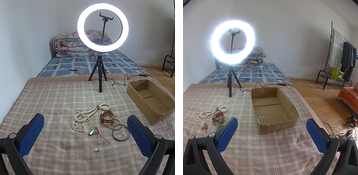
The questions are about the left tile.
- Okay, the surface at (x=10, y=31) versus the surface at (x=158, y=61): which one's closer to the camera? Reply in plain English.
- The nearer one is the surface at (x=10, y=31).
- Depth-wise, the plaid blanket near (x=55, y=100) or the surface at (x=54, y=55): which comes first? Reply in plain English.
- I'd say the plaid blanket near (x=55, y=100).
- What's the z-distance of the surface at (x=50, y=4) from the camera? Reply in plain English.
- Depth: 900 mm.
